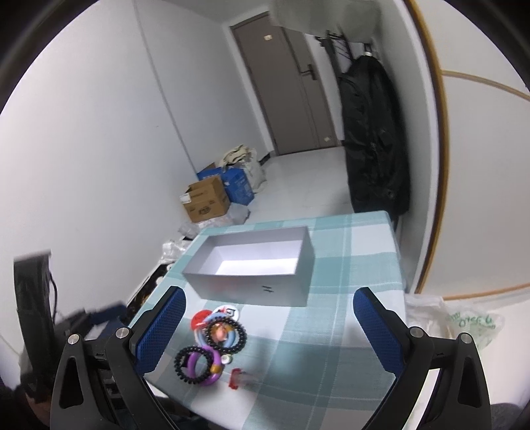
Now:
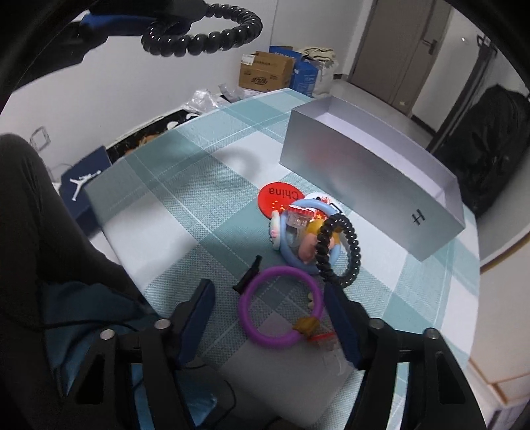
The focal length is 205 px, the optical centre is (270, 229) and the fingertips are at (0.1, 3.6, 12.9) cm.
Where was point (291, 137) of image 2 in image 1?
[195, 285]
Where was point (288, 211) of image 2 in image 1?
[198, 327]
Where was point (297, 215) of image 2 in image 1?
[201, 328]
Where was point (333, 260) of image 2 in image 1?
[229, 340]
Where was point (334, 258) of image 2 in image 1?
[229, 339]
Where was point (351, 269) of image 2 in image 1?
[239, 342]
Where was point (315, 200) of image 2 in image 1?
[216, 313]
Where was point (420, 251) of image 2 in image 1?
[297, 302]
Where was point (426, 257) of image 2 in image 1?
[305, 302]
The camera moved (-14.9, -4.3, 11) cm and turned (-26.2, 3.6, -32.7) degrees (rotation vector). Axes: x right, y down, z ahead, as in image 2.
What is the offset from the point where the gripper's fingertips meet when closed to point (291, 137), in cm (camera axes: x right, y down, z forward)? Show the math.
In image 1: (195, 285)
Lens distortion: too large to triangulate
Depth by eye ≈ 17.0 cm
Right of the camera ≈ 1.9 cm
Down from the camera ≈ -8.3 cm
Offset = (right, down, depth) − fingertips = (1.9, -8.3, 17.0) − (0.1, 3.6, 12.9) = (1.8, -11.9, 4.1) cm
Between the fingers? no
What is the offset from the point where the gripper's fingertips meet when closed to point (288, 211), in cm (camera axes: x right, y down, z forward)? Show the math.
In image 1: (198, 327)
Lens distortion: too large to triangulate
Depth by eye ≈ 14.3 cm
Right of the camera = (x − centre x) × depth / focal length = (288 − 270) × 14.3 / 205 = 1.3 cm
Down from the camera = (y − centre y) × depth / focal length = (211 − 229) × 14.3 / 205 = -1.3 cm
Offset = (right, down, depth) − fingertips = (1.3, -1.3, 14.3) − (0.1, 3.6, 12.9) = (1.2, -4.9, 1.4) cm
Between the fingers? no
